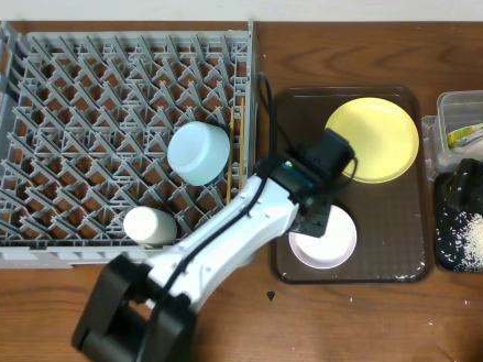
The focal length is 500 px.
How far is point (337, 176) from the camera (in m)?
0.662
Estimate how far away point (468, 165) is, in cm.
65.6
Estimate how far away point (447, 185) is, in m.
0.723
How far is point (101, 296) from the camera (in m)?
0.441
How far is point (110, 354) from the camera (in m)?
0.456
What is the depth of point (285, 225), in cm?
55.4
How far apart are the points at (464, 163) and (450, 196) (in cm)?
4.7
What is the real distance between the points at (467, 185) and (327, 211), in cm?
20.2
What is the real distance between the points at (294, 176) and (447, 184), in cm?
27.0
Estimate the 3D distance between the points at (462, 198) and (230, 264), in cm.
33.7
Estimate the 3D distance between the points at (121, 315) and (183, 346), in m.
0.074
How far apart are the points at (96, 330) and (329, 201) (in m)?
0.392
